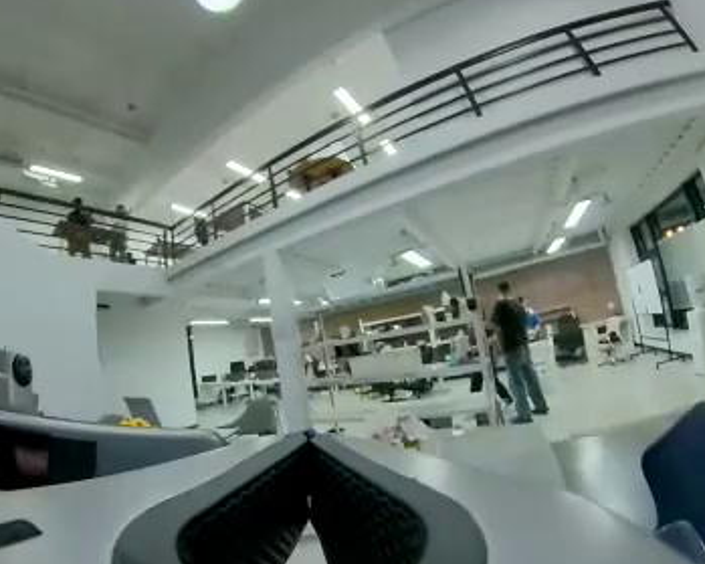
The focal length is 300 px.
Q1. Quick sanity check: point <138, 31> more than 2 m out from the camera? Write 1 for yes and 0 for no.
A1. 1

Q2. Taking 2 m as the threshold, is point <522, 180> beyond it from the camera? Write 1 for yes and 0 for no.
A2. 1

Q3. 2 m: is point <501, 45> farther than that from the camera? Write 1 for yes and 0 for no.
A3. 1

